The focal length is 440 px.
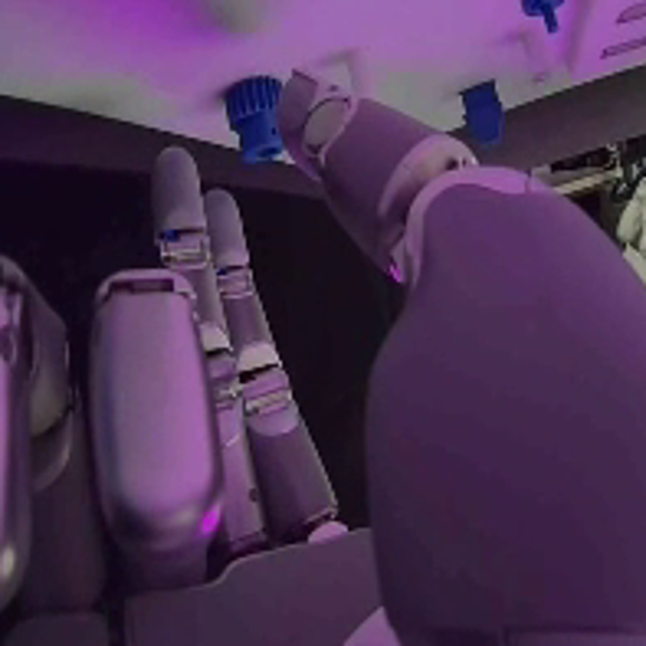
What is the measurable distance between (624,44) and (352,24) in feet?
0.430

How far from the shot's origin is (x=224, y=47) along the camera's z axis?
119mm

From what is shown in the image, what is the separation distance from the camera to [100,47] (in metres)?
0.100

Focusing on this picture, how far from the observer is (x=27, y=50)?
0.291 feet

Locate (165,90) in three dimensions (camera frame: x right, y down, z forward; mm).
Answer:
(-53, -61, 133)

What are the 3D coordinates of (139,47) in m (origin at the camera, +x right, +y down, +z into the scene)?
(-0.051, -0.060, 0.106)

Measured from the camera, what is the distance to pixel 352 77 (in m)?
0.157

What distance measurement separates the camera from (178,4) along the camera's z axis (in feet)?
0.310

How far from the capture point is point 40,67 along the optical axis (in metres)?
0.097

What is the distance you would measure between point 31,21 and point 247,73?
0.074 meters

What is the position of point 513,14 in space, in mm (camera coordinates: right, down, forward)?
(69, -90, 135)

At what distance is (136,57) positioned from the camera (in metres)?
0.110

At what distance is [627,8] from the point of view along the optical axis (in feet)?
0.395

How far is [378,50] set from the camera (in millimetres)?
145
